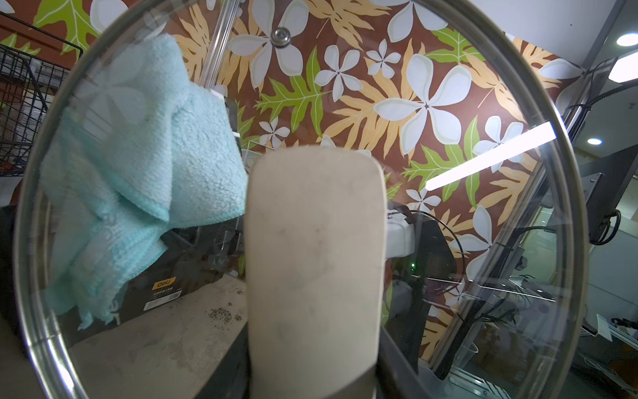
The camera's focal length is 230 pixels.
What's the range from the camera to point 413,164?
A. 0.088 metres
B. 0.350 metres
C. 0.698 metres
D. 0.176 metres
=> C
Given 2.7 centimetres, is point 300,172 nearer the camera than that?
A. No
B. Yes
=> A
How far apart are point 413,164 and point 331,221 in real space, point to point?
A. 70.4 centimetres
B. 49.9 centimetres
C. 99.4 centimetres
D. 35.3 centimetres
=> A
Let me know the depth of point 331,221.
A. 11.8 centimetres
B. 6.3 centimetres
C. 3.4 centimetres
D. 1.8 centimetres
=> B
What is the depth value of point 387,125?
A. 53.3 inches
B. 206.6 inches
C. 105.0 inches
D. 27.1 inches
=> D
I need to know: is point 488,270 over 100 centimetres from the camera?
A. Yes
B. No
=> B
